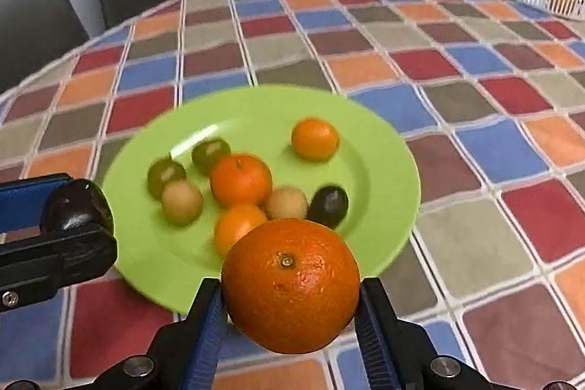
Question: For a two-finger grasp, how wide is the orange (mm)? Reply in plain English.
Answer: Around 37 mm, I'd say.

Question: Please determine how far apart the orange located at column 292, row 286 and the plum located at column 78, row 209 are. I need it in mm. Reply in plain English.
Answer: roughly 72 mm

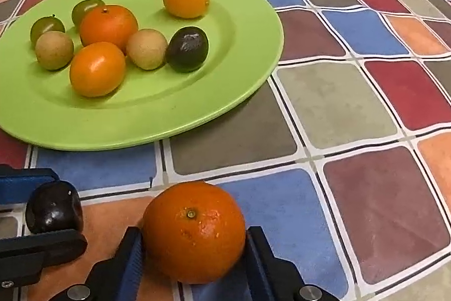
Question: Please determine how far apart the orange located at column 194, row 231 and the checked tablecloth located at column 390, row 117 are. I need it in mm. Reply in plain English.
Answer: roughly 154 mm

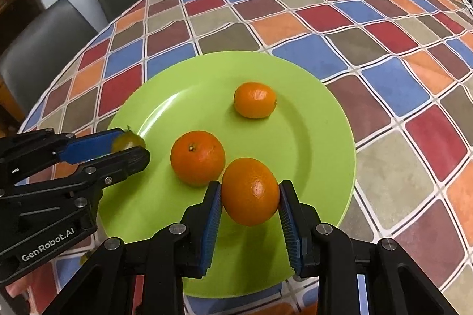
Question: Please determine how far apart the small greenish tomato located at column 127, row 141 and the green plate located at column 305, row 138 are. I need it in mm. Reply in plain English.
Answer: roughly 137 mm

